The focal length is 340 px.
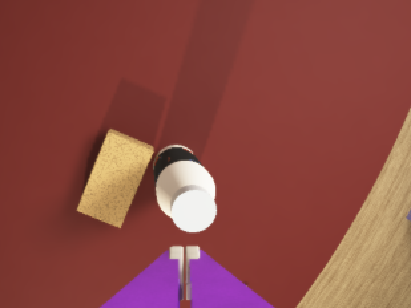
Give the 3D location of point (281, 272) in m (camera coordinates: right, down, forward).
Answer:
(0.097, 0.150, 0.404)

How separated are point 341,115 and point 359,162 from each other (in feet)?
0.22

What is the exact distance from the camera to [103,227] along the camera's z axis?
35.3 centimetres

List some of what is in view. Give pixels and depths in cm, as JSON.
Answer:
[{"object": "box", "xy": [114, 178], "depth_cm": 31.8}, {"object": "bottle", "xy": [191, 197], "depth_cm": 21.9}]

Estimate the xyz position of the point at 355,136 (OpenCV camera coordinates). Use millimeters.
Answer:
(185, -20, 389)

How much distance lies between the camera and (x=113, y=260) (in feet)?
1.19

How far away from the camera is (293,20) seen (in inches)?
13.75

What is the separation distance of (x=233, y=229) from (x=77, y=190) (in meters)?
0.18

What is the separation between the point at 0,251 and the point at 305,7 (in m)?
0.45

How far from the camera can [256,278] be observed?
1.308 feet

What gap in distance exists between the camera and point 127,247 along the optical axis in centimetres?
36.2

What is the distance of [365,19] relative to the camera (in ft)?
1.20

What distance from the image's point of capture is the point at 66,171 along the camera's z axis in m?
0.34

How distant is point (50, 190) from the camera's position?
1.100 ft
